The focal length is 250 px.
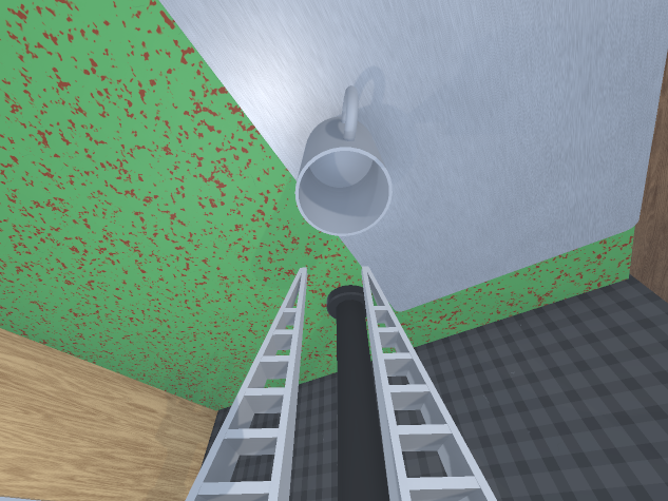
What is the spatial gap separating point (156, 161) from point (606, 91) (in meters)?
0.534

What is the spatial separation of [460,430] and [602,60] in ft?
1.875

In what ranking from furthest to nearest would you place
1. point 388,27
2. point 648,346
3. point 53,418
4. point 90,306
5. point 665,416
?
1. point 53,418
2. point 90,306
3. point 648,346
4. point 665,416
5. point 388,27

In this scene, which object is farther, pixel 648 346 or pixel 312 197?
pixel 648 346

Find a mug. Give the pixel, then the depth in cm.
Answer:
(343, 177), 33.6 cm

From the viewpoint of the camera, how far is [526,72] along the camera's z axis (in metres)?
0.269

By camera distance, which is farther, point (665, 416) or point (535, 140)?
point (665, 416)

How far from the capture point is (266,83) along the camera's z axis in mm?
273

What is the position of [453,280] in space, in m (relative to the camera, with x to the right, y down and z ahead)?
(0.220, 0.055, 0.467)

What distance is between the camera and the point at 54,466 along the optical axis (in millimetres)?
527

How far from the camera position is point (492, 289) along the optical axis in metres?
0.485

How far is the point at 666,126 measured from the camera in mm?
941

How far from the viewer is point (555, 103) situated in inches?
11.33

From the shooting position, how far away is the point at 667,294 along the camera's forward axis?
1548 mm

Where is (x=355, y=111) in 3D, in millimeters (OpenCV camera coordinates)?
(17, -113, 207)

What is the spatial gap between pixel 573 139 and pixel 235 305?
58.4cm

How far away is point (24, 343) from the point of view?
0.567 meters

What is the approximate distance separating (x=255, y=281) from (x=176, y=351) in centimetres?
34.1
